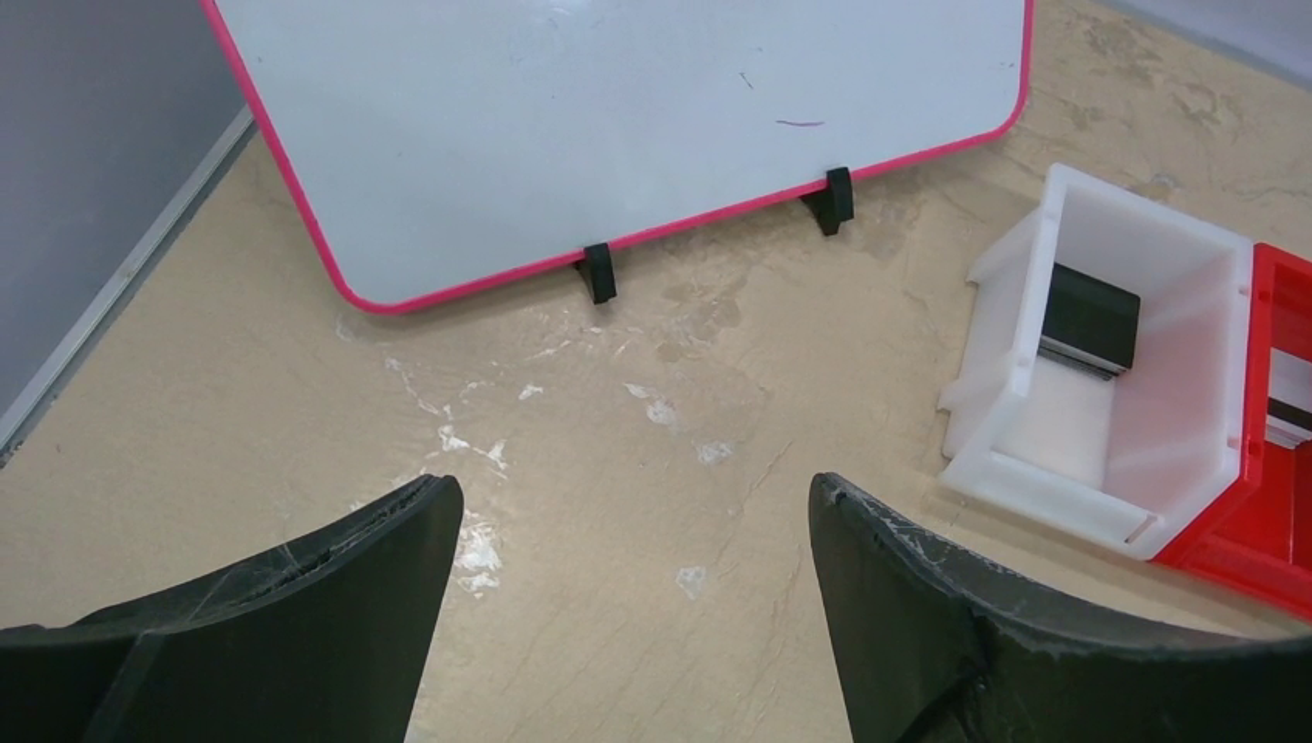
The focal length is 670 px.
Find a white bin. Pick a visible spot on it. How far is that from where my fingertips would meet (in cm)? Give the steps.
Where the fingertips would meet: at (631, 490), depth ≈ 14.8 cm
White bin: at (1096, 455), depth ≈ 39.5 cm
Ahead = object depth − fingertip depth = 39.5 − 14.8 = 24.7 cm
Right of the fingertips ≈ 26.5 cm
Down from the fingertips ≈ 2.2 cm
Distance = √(ahead² + right² + down²) = √(24.7² + 26.5² + 2.2²) = 36.3 cm
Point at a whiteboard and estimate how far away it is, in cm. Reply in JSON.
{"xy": [498, 132], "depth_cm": 32.7}
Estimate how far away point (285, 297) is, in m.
0.365
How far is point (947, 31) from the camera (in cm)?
37.1
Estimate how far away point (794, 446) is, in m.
0.376
